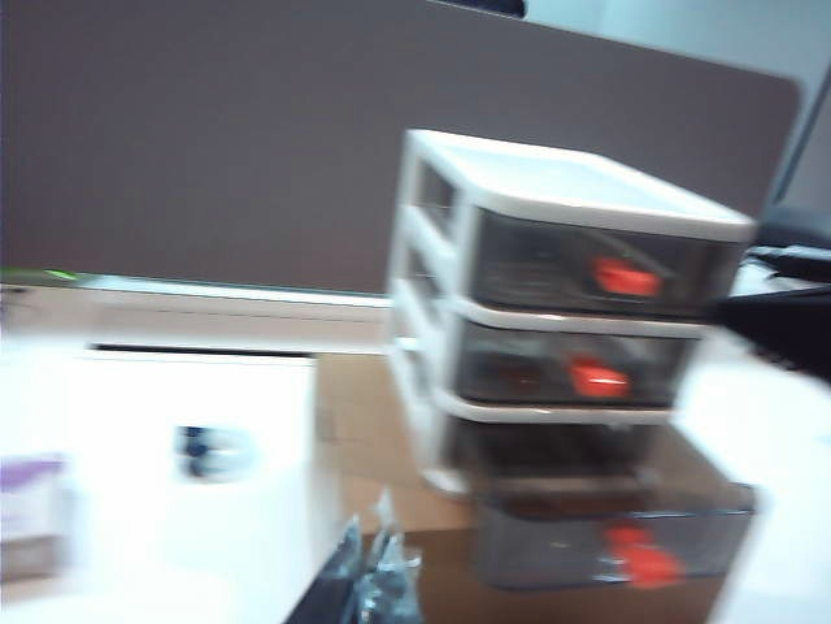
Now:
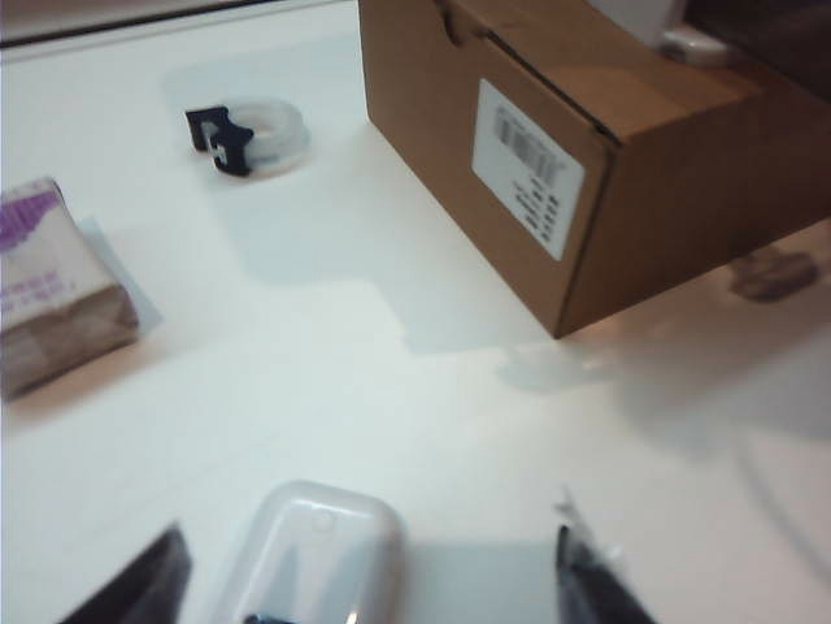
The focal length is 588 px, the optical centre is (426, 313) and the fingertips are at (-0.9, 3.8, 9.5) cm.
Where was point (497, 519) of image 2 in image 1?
out of view
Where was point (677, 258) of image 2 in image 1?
out of view
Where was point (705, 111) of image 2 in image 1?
[414, 530]
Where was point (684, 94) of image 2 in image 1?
[413, 514]
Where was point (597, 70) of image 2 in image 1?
[373, 483]
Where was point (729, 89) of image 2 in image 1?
[440, 519]
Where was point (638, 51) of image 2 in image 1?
[412, 476]
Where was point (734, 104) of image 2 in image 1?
[438, 531]
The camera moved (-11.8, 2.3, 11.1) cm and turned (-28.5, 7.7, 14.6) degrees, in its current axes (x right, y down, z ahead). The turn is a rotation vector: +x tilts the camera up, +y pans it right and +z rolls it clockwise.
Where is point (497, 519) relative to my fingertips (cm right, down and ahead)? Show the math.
Same point in image 1: out of view, so can't triangulate
Depth: about 18.5 cm
Right of the camera = (x - centre x) * depth / focal length = (497 - 426) * 18.5 / 588 = 2.2 cm
Down from the camera = (y - centre y) * depth / focal length = (519 - 313) * 18.5 / 588 = 6.5 cm
From the fingertips = (right, down, depth) - fingertips = (2.2, 6.5, 18.5) - (-0.9, 3.8, 9.5) = (3.1, 2.7, 9.0) cm
Between the fingers? no
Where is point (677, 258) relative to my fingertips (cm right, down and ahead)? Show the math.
Same point in image 1: out of view, so can't triangulate
Depth: about 23.5 cm
Right of the camera = (x - centre x) * depth / focal length = (677 - 426) * 23.5 / 588 = 10.0 cm
Down from the camera = (y - centre y) * depth / focal length = (258 - 313) * 23.5 / 588 = -2.2 cm
From the fingertips = (right, down, depth) - fingertips = (10.0, -2.2, 23.5) - (-0.9, 3.8, 9.5) = (10.9, -6.0, 14.0) cm
Between the fingers? no
